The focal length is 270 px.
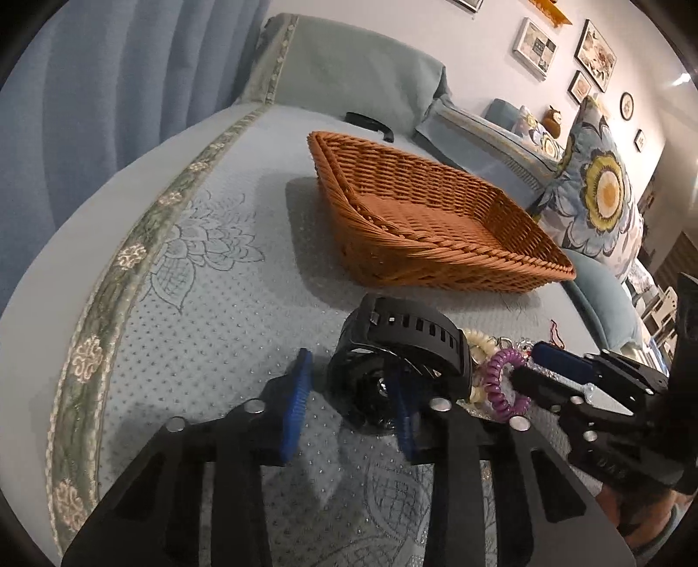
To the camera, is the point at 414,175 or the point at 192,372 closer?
the point at 192,372

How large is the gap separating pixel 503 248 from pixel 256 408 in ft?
1.107

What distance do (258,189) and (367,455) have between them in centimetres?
24.7

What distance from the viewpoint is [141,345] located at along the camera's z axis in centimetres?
10.8

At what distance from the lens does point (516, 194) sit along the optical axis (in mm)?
532

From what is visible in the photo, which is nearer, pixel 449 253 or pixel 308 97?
pixel 449 253

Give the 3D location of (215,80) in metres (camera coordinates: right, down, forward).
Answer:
(-0.389, -0.605, 0.532)

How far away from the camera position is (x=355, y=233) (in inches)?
5.13

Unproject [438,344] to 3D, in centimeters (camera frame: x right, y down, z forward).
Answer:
(3.1, 1.9, 8.9)

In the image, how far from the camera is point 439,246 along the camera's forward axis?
0.447ft

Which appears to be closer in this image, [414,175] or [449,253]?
[449,253]

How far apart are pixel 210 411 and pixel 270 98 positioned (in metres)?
1.092

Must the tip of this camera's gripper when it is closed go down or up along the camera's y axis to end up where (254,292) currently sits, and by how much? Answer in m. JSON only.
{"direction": "up", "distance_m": 0.033}

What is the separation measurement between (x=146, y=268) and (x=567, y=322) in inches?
18.10

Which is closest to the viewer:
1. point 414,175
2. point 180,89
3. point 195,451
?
point 195,451

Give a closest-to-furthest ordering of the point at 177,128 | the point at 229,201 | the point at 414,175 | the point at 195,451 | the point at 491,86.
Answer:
1. the point at 195,451
2. the point at 229,201
3. the point at 414,175
4. the point at 177,128
5. the point at 491,86

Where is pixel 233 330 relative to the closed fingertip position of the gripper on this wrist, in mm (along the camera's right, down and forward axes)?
(-62, -12, 4)

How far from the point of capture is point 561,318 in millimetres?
274

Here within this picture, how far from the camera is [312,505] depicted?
8.5cm

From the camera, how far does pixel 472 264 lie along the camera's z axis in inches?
5.69

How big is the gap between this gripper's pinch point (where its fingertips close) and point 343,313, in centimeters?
4.0

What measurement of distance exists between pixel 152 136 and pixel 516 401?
0.687m

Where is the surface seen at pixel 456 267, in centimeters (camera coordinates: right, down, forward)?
(7.1, -1.4, 16.6)

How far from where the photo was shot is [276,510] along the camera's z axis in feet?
0.259

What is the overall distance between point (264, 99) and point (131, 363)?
42.07 inches

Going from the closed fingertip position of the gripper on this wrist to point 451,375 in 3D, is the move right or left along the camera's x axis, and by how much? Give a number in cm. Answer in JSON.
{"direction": "right", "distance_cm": 3.7}

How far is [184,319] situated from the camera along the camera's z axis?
0.420 ft
